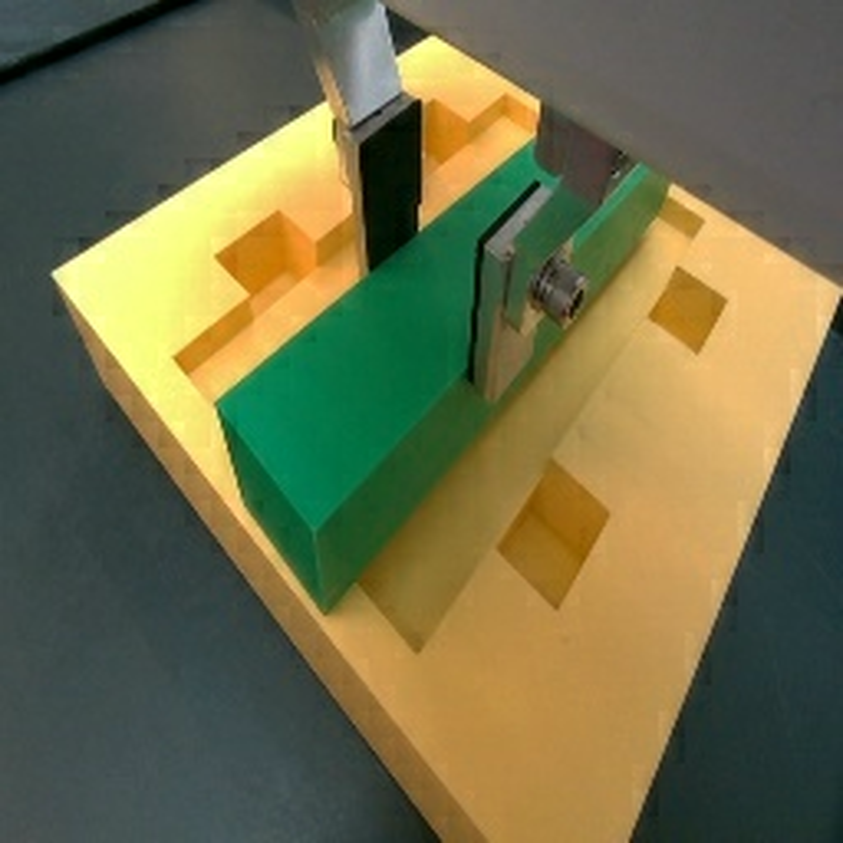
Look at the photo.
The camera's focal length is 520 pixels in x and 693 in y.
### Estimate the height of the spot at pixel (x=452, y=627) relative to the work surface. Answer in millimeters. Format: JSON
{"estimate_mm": 53}

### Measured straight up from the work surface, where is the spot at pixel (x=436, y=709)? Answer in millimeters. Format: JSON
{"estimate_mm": 54}

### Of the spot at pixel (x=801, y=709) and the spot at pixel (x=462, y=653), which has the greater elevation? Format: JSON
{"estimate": "spot at pixel (x=462, y=653)"}

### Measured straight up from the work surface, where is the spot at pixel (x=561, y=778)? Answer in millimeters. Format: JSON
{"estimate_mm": 54}

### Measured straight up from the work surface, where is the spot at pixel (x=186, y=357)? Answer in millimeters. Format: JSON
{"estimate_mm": 49}

